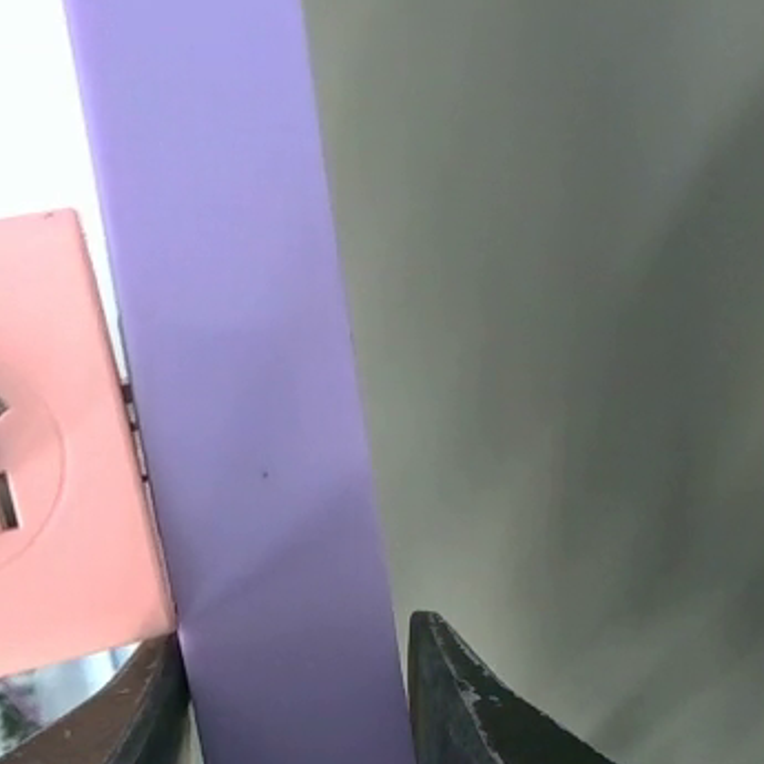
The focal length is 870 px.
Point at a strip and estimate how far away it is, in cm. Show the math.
Position in the image: (191, 60)
Opposite edges: (148, 455), (362, 419)
Size in the image = sqrt((362 - 148)^2 + (455 - 419)^2) = 217 px
True size: about 2.9 cm
Distance = focal length * true size / size in the image = 870 * 2.9 / 217 = 11.6 cm
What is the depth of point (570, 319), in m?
0.167
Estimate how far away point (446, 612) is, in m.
0.211
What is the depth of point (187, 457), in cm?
11.4
